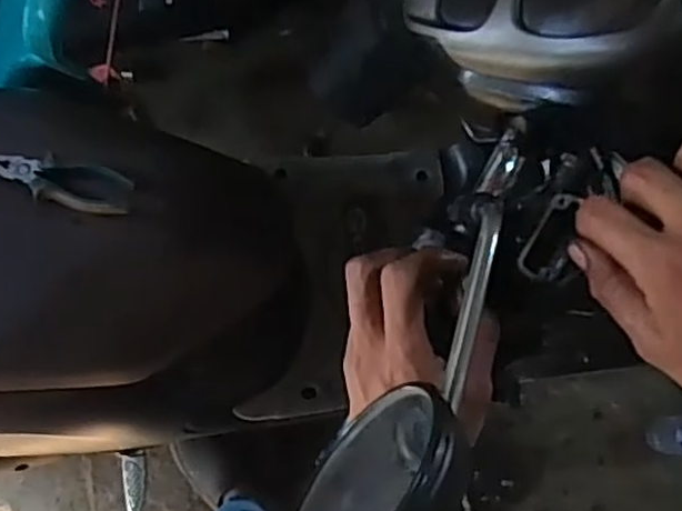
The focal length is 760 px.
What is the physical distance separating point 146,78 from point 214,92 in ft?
0.486

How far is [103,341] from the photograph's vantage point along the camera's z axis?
3.021 ft

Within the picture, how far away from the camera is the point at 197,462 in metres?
1.372

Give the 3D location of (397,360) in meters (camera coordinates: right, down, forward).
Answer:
(0.029, 0.058, 0.414)

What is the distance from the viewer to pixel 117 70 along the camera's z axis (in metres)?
1.438

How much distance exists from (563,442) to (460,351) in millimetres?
1167

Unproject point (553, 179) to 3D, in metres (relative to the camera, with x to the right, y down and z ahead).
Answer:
(0.131, -0.045, 0.506)

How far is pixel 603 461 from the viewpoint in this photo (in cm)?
141.7

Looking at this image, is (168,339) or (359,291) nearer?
(359,291)

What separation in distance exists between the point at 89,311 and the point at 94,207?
0.667 feet

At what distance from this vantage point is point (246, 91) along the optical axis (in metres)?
1.602

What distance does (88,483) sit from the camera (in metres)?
1.401

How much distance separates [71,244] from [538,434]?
3.102 ft

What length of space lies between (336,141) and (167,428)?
0.667 meters

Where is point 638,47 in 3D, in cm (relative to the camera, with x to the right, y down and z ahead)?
(16.2, -11.3, 46.3)

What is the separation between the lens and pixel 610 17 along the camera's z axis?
47.0 centimetres

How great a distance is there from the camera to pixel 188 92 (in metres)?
1.581

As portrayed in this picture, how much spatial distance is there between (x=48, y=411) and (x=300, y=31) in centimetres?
91.9

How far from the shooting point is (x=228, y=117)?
1.638 metres
